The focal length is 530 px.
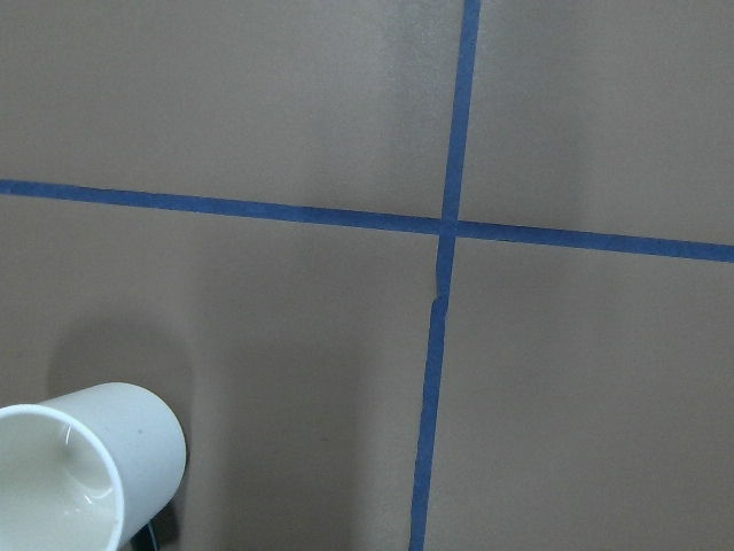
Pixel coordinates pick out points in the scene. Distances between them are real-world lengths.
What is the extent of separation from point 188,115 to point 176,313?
0.417ft

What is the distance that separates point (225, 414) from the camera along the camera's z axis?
33.4 centimetres

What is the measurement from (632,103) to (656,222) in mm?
72

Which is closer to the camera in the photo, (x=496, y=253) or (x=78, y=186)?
(x=496, y=253)

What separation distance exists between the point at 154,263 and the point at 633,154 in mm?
303

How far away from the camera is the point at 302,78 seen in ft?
1.094

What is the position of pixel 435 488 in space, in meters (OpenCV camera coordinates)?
(0.041, 0.131, 0.323)

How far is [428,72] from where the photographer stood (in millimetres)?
327

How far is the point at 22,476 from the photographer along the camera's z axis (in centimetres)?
31.4

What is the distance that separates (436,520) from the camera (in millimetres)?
322

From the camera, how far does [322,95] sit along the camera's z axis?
1.090 feet

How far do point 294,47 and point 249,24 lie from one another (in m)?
0.033

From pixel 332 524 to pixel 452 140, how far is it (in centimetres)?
24.7

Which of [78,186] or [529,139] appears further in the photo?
[78,186]

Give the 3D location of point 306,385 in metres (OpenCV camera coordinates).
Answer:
(-0.038, 0.069, 0.330)

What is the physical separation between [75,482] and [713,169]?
442mm

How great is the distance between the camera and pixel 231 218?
0.336m

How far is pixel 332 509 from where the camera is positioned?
0.328 m

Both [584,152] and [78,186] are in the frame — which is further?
[78,186]

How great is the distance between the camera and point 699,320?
1.025 feet

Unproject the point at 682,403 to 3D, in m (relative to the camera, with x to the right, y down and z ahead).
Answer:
(0.186, 0.077, 0.312)
